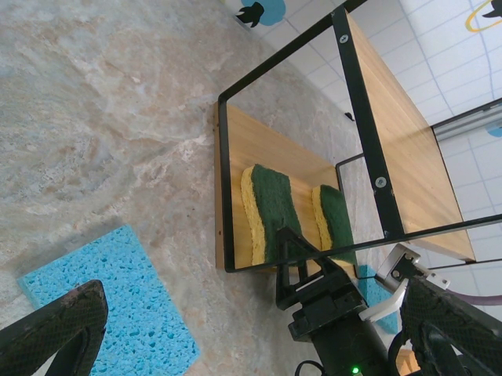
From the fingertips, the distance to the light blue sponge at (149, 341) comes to 162 millimetres.
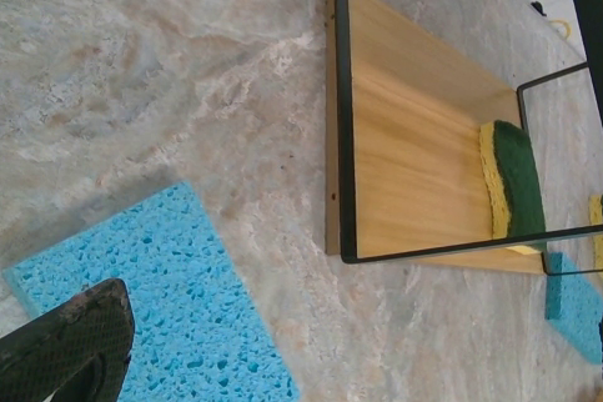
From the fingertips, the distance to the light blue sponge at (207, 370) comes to 145 millimetres.
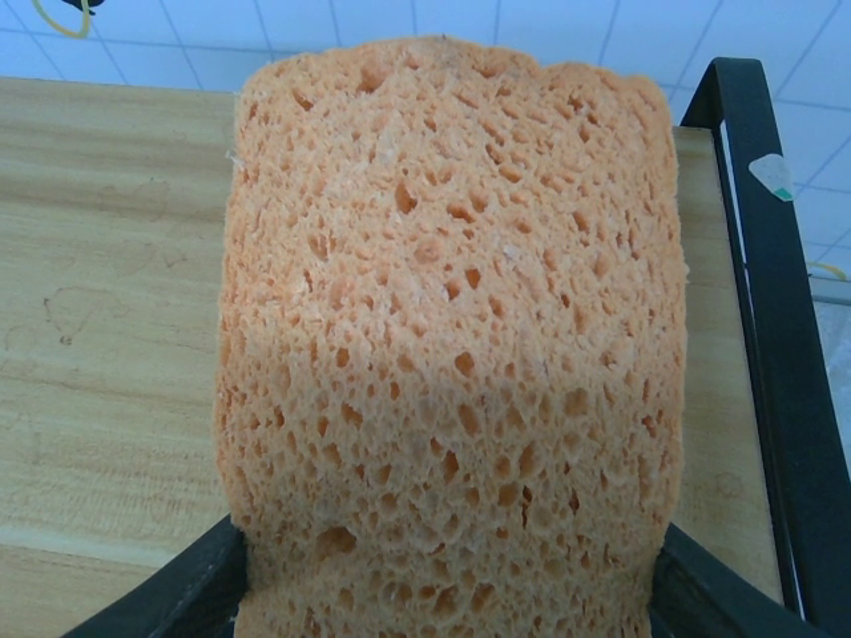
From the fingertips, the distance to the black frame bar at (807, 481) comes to 68 millimetres.
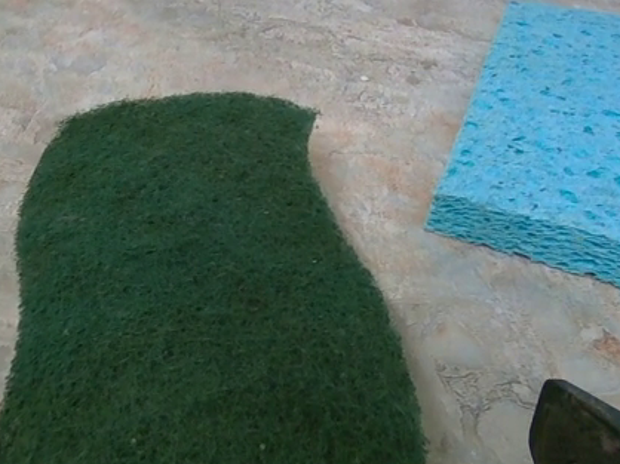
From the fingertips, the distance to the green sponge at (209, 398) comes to 11 millimetres.
